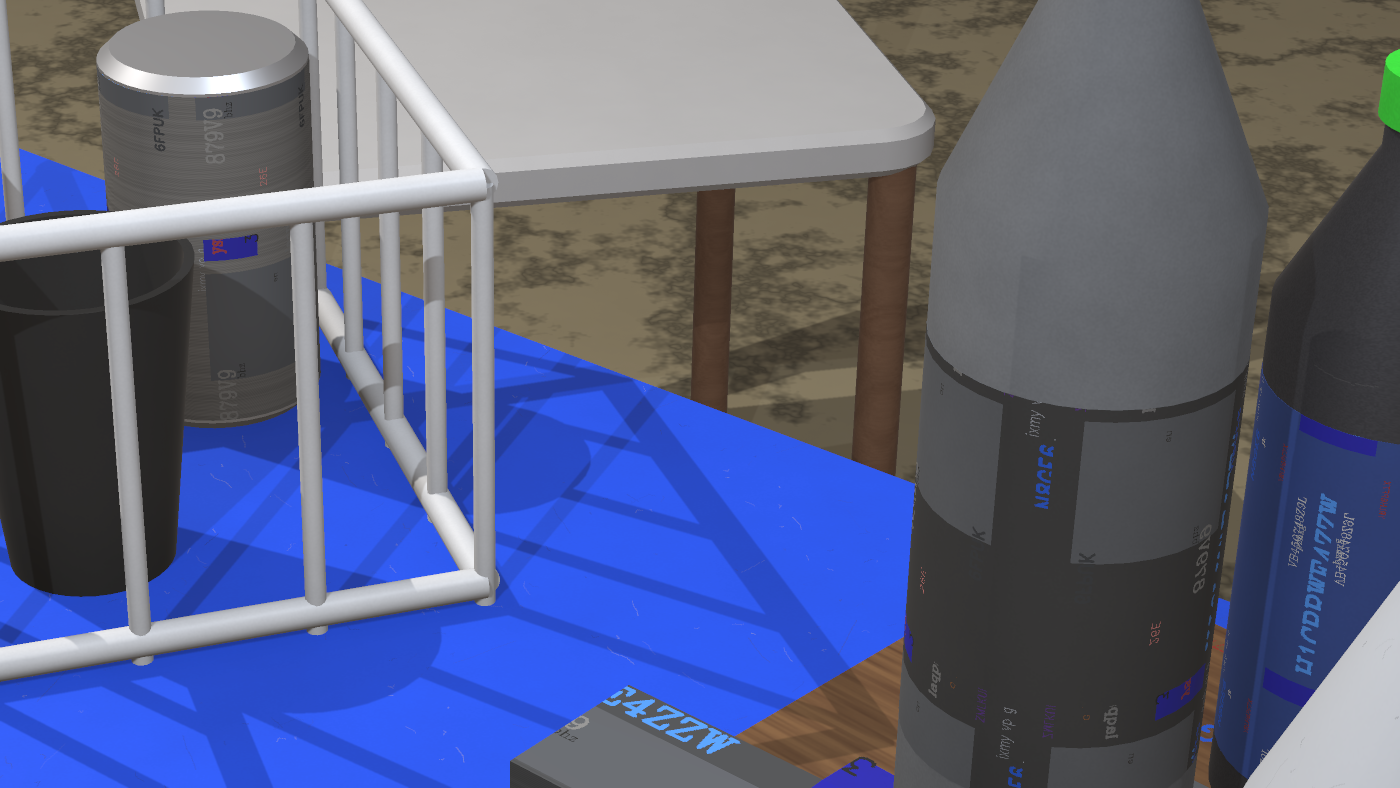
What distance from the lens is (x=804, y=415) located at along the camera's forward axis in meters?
2.343

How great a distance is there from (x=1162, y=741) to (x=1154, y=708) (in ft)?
0.039

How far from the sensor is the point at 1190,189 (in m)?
0.639

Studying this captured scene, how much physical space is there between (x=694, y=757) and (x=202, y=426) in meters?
0.285

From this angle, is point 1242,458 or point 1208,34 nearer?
point 1208,34

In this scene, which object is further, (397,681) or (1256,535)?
(397,681)

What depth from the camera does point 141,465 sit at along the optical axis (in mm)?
837

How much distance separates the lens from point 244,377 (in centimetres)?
93.5

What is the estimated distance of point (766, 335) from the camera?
2467 millimetres

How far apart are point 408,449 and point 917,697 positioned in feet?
0.825

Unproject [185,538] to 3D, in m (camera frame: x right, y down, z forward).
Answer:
(-0.156, 0.044, 0.884)

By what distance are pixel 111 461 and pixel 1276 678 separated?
331mm

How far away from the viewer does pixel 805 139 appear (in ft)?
5.482

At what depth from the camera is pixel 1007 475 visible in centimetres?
66.8

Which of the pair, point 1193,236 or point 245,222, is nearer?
point 1193,236

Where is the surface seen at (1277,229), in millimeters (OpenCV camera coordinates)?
(534, -152, 2689)

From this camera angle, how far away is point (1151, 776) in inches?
27.88
